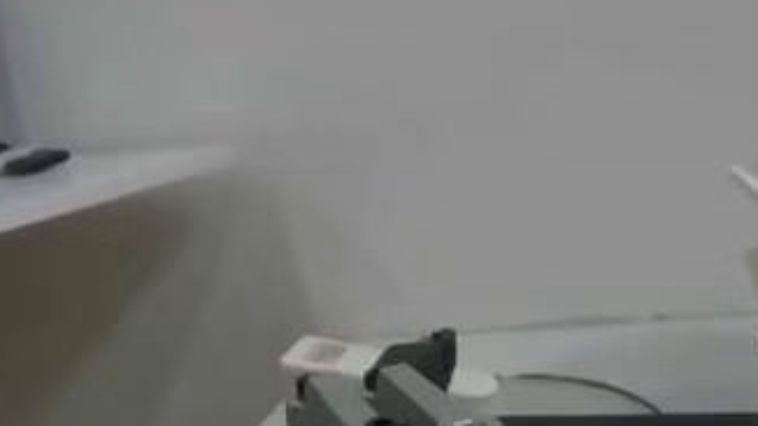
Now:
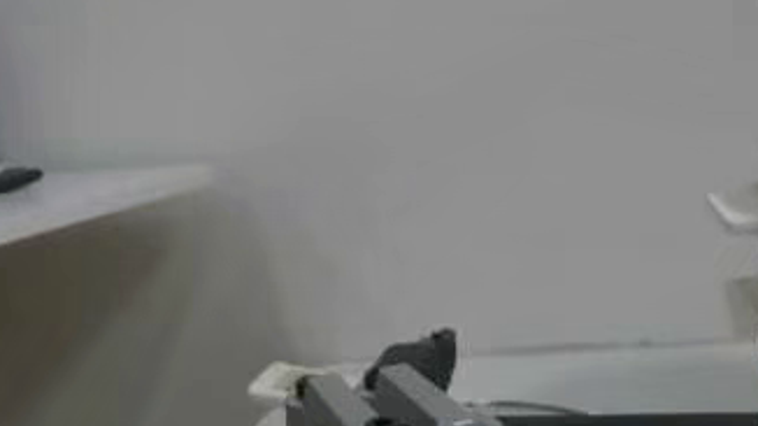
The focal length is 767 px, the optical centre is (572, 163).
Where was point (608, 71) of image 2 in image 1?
[623, 47]
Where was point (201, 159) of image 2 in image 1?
[221, 140]
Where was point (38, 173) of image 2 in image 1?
[65, 154]
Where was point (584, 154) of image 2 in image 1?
[600, 130]
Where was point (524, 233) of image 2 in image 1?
[541, 210]
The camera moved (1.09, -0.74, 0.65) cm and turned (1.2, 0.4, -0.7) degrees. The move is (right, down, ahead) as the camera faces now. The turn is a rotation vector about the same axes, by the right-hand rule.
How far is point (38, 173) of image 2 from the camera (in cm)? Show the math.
In image 1: (65, 154)
Lens distortion: small
Without the rotation = (65, 154) rotated by (-1.2, -0.4, 0.7) degrees = (57, 164)
Shift in x = 57 - 38 = 19 px
Pixels from centre = 57 - 572 = -515 px
Depth = (focal length * move right - pixels from centre * move ahead) / shift = (767 * 1.09 - (-515) * 0.65) / 19 = (836.03 - (-334.75)) / 19 = 1170.78 / 19 = 61.6 cm
